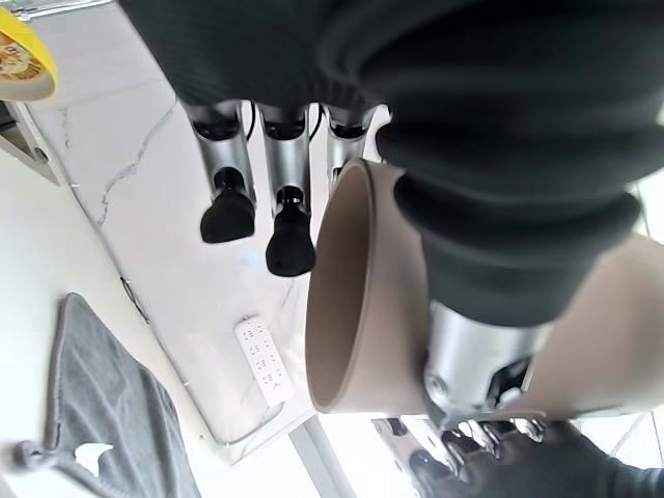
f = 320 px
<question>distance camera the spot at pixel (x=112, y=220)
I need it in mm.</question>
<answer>635 millimetres</answer>
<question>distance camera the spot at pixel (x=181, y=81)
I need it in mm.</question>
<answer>78 millimetres</answer>
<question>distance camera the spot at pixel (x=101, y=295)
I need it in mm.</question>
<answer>467 millimetres</answer>
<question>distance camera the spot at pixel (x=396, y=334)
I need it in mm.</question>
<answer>93 millimetres</answer>
